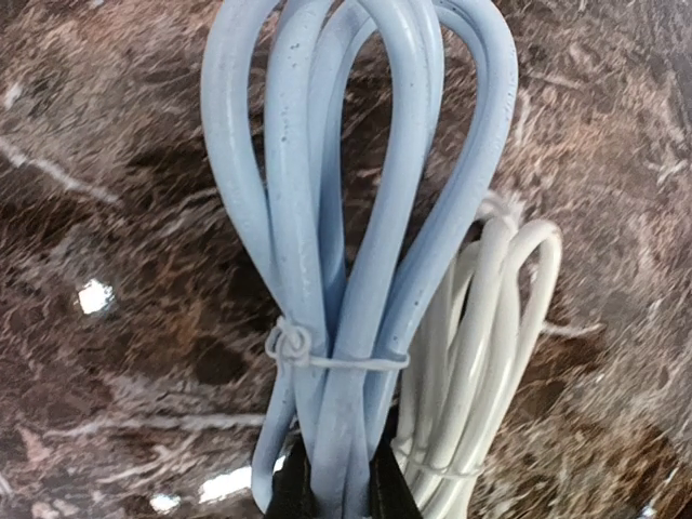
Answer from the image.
Query: At what distance from the camera does pixel [563, 94] appear? [millimeters] Format: JSON
Result: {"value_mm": 126}
Query: At what distance from the camera does pixel [162, 503] appear? [millimeters] Format: JSON
Result: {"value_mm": 104}
Query: At what distance from the camera does pixel [486, 327] appear? [millimeters] Format: JSON
Result: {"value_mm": 97}
